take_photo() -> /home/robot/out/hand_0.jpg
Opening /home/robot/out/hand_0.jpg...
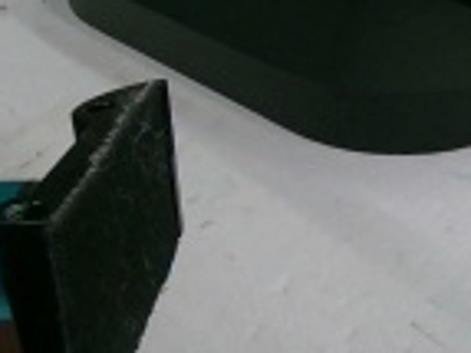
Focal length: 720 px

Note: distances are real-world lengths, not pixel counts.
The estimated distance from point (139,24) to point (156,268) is 0.253 m.
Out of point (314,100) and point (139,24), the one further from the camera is point (139,24).
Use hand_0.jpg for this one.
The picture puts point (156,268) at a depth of 0.106 m.
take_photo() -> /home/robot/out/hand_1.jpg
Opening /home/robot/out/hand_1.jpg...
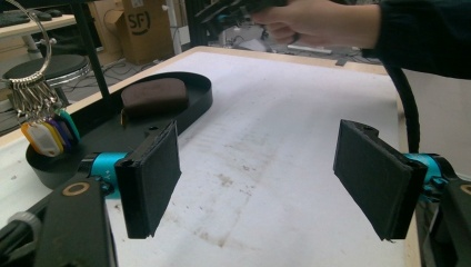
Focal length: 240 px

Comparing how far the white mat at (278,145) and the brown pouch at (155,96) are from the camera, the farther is the brown pouch.
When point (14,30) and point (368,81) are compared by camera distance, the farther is point (14,30).
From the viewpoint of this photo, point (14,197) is 0.267 m away.
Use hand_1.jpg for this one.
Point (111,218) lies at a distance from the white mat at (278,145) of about 0.211 m.
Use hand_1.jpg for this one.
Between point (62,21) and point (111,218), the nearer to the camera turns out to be point (111,218).
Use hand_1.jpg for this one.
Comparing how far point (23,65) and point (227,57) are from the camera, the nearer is point (227,57).
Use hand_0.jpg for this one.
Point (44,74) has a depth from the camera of 0.356 m.
